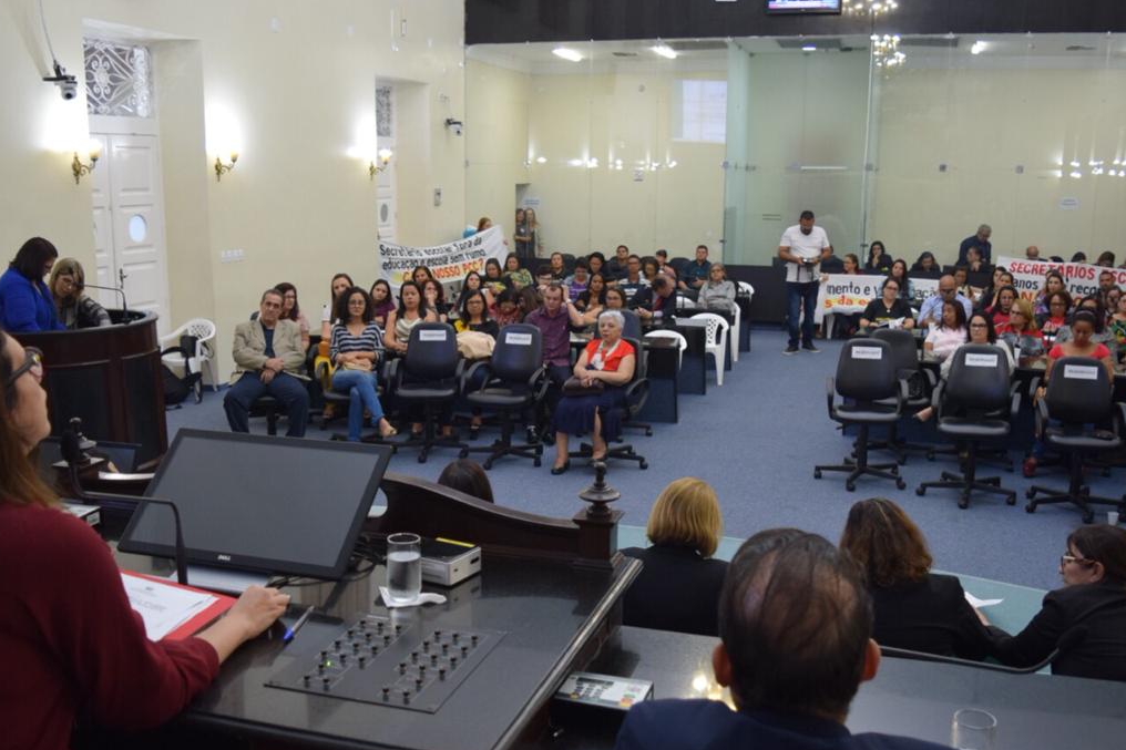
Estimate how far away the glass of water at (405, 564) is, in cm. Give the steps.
Edges: (405, 532), (404, 604)
Real size: about 14.4 cm
Size in pixels = sqrt((405 - 404)^2 + (604 - 532)^2) = 72 px
Focal length: about 1190 px
Distance = focal length * real size / size in pixels = 1190 * 14.4 / 72 = 238.0 cm
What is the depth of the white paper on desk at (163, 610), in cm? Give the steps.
Edges: (121, 576), (215, 603)
Real size: about 19.1 cm
Size in pixels = sqrt((215 - 121)^2 + (603 - 576)^2) = 98 px
Distance = focal length * real size / size in pixels = 1190 * 19.1 / 98 = 231.9 cm
